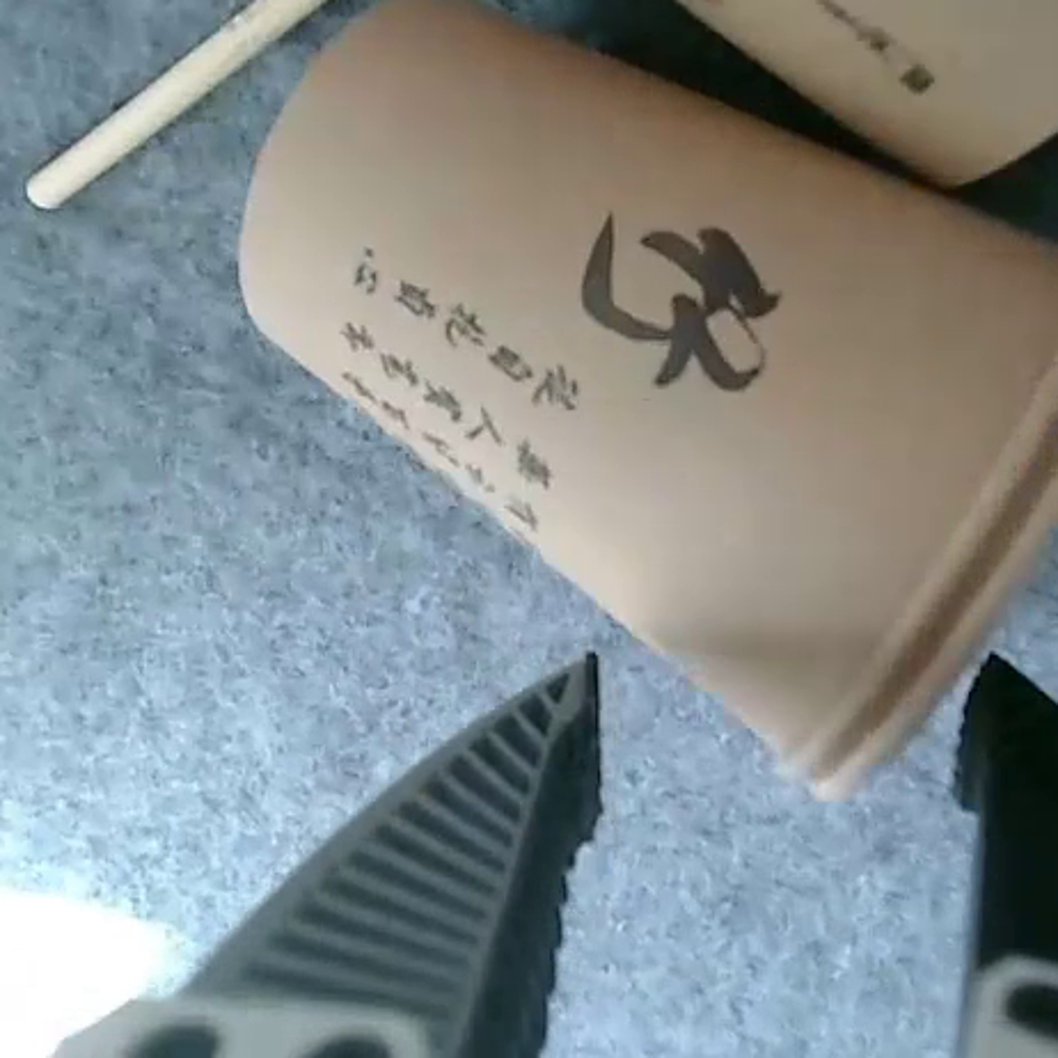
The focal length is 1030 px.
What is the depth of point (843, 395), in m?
0.105
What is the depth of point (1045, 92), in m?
0.104
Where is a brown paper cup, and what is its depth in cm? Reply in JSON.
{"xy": [791, 404], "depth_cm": 10.7}
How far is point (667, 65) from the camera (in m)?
0.151
